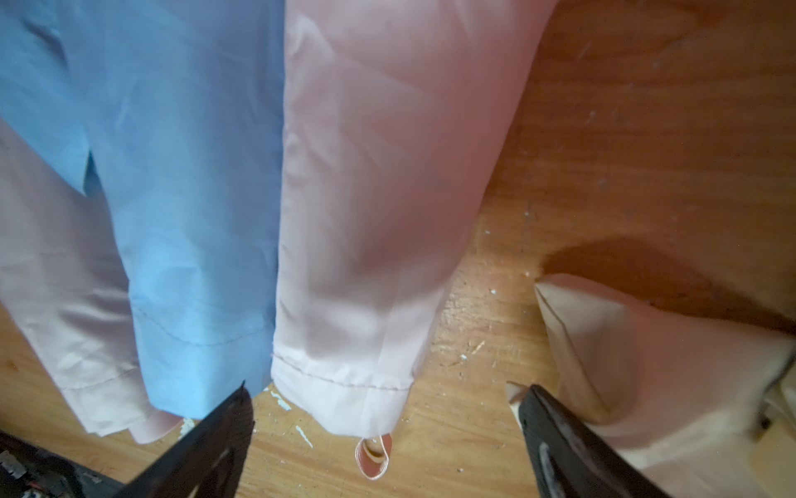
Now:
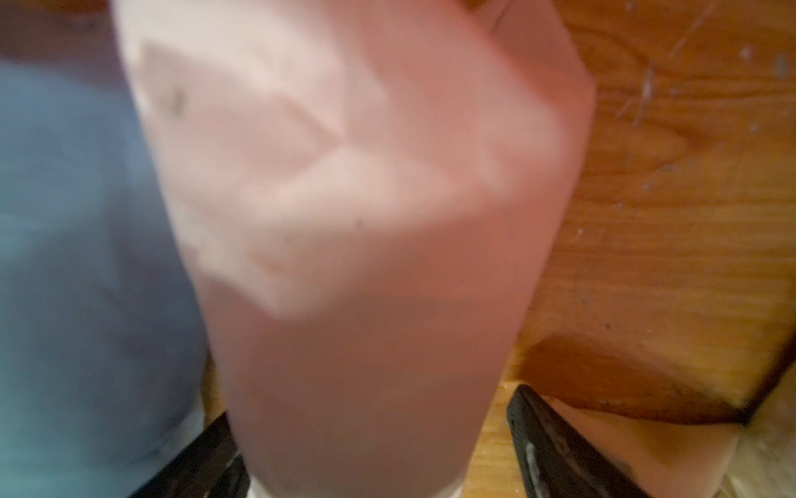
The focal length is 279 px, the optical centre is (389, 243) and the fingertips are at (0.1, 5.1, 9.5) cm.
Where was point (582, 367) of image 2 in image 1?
[605, 257]
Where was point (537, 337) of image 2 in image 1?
[557, 223]
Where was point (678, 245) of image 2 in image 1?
[698, 123]
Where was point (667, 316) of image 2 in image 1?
[695, 202]
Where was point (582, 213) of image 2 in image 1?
[592, 95]
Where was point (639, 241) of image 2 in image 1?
[654, 120]
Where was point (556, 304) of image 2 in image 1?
[573, 188]
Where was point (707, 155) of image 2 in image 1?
[718, 28]
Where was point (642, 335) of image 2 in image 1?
[668, 224]
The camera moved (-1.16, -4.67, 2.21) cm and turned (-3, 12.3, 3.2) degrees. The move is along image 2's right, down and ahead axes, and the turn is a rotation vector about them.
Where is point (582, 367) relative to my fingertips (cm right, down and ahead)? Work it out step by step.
Match in image 1: (605, 257)
Lens distortion: small
Without the rotation = (605, 257) rotated by (3, -12.3, -3.2) degrees = (522, 232)
Disparity in y = 232 - 367 = -135 px
Pixels from centre = 232 - 243 = -11 px
Depth = (focal length · move down - pixels from centre · move ahead) / disparity = (279 · (-4.67) - (-11) · 2.21) / (-135) = (-1302.93 - (-24.31)) / (-135) = -1278.62 / (-135) = 9.5 cm
Right of the camera ≈ 6.6 cm
Down from the camera ≈ 3.9 cm
Offset = (right, down, depth) - fingertips = (6.6, 3.9, 9.5) - (0.1, 5.1, 9.5) = (6.5, -1.2, 0.0) cm
Is that point where the fingertips would close? no
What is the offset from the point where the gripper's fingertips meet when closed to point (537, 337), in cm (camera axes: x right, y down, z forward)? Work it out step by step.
Match in image 1: (557, 223)
Lens distortion: small
Without the rotation = (557, 223) rotated by (3, -12.3, -3.2) degrees = (483, 204)
Disparity in y = 204 - 337 = -133 px
Pixels from centre = 204 - 243 = -39 px
Depth = (focal length · move down - pixels from centre · move ahead) / disparity = (279 · (-4.67) - (-39) · 2.21) / (-133) = (-1302.93 - (-86.19)) / (-133) = -1216.74 / (-133) = 9.1 cm
Right of the camera ≈ 4.8 cm
Down from the camera ≈ 2.9 cm
Offset = (right, down, depth) - fingertips = (4.8, 2.9, 9.1) - (0.1, 5.1, 9.5) = (4.7, -2.2, -0.4) cm
Is that point where the fingertips would close? no
